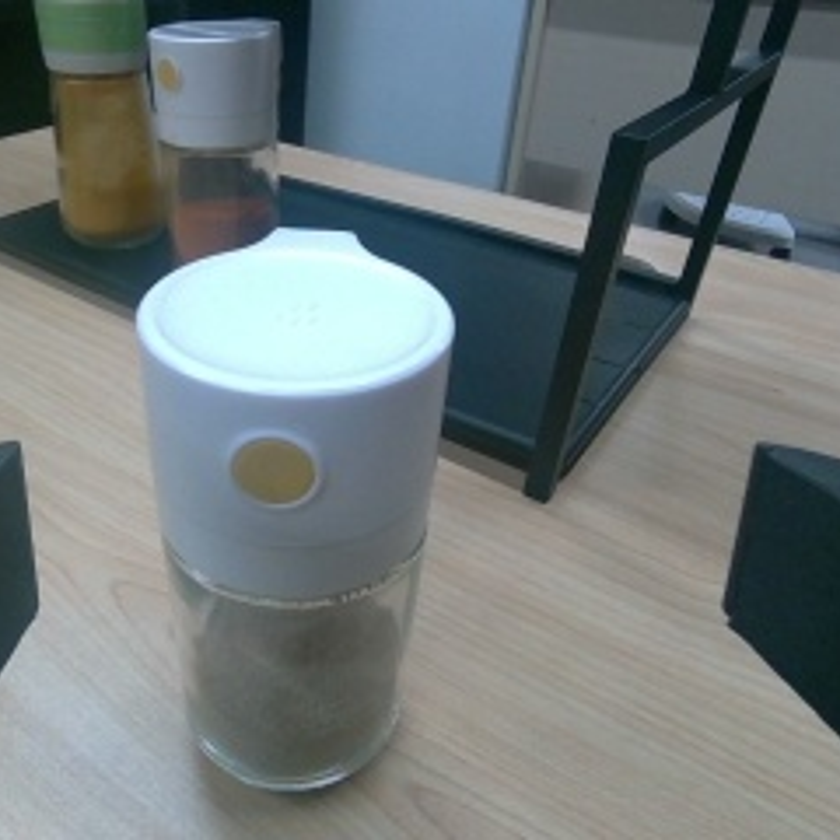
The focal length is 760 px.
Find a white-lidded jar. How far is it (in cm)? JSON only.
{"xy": [292, 330], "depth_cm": 12.9}
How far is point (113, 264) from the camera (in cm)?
46.0
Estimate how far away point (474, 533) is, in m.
0.279
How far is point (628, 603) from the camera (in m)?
0.250
